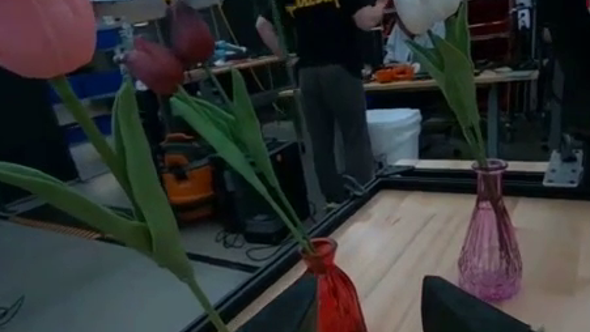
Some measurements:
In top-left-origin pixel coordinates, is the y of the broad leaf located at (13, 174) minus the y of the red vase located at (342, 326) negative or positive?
negative
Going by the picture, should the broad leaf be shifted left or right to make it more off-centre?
left
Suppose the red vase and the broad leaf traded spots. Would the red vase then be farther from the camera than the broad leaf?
no
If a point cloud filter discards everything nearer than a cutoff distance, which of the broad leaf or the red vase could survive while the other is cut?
the red vase
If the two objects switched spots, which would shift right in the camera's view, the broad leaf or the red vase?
the broad leaf
